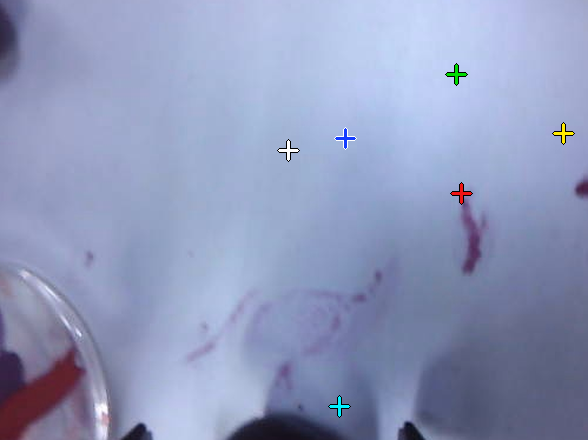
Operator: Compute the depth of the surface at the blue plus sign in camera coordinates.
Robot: Its depth is about 0.11 m.
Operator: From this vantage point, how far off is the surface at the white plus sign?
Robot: 0.12 m, roughly.
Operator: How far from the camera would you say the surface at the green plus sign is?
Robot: That's 0.10 m.
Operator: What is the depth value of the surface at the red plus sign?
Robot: I'd estimate 0.10 m.
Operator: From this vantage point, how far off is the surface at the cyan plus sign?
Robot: The depth is 0.12 m.
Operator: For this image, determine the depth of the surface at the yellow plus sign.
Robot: About 0.10 m from the camera.
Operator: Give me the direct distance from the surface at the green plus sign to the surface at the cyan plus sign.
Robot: Estimated: 0.07 m.
